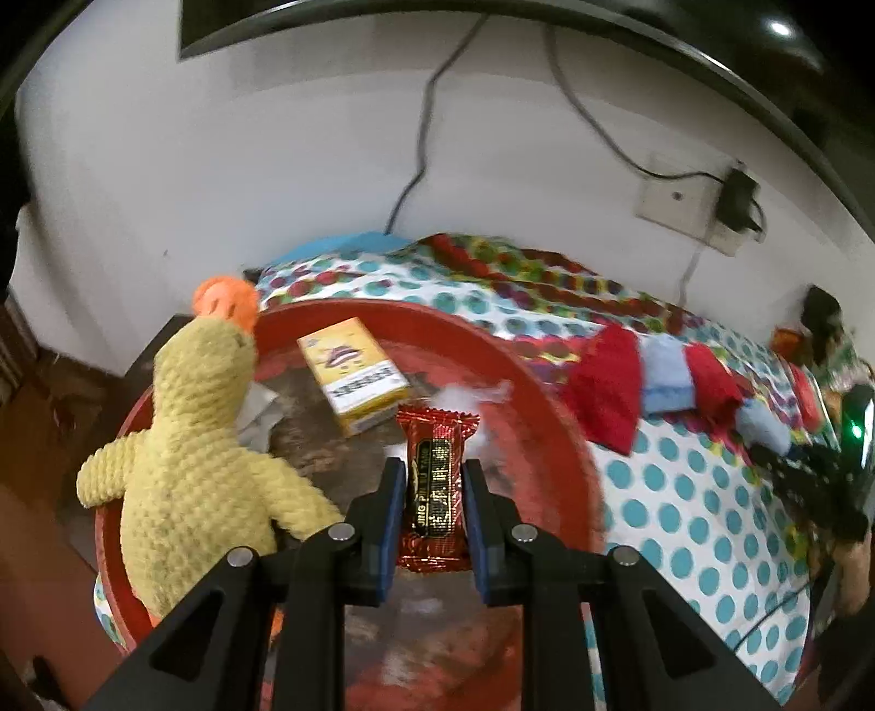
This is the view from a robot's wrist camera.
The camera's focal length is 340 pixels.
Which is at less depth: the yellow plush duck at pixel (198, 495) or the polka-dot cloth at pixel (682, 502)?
The nearer to the camera, of the yellow plush duck at pixel (198, 495) and the polka-dot cloth at pixel (682, 502), is the yellow plush duck.
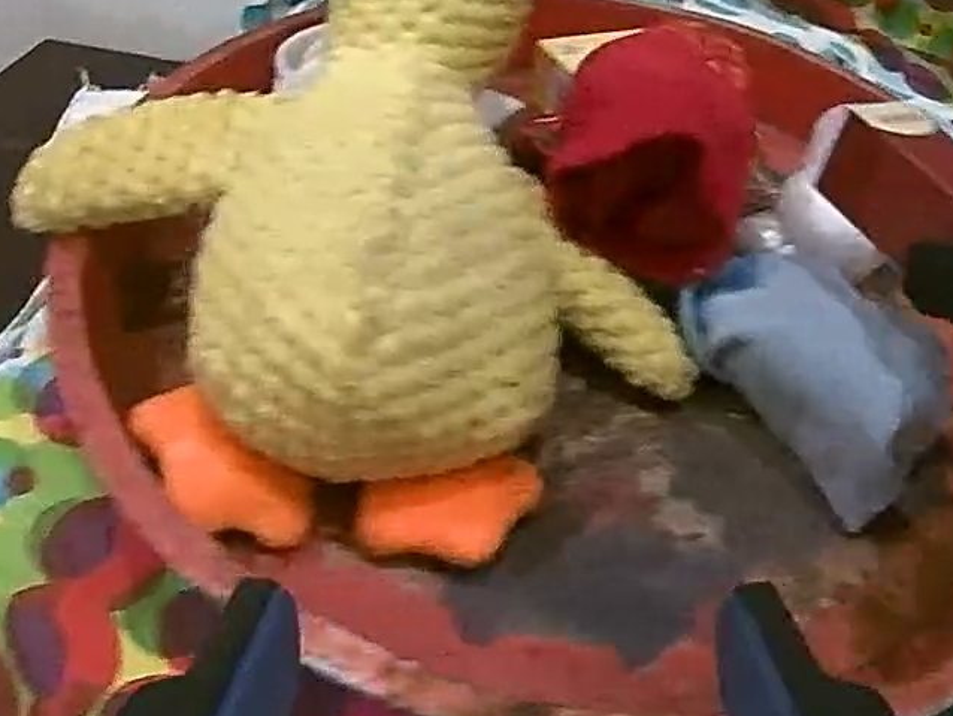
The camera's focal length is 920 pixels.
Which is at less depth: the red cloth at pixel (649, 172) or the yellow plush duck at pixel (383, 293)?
The nearer to the camera, of the red cloth at pixel (649, 172) and the yellow plush duck at pixel (383, 293), is the yellow plush duck.
